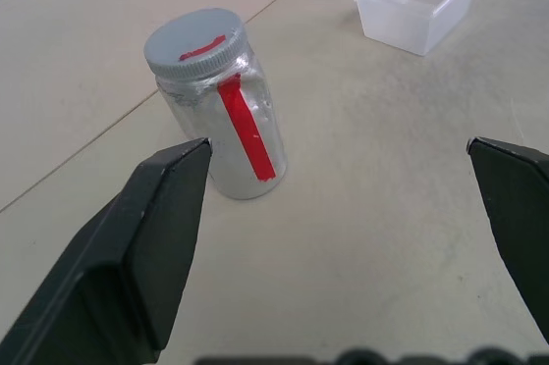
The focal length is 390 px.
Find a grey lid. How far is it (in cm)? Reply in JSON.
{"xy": [195, 45], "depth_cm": 18.3}
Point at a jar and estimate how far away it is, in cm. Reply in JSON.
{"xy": [203, 65], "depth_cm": 17.6}
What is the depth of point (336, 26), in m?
0.356
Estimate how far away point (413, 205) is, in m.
0.226
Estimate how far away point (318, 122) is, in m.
0.282
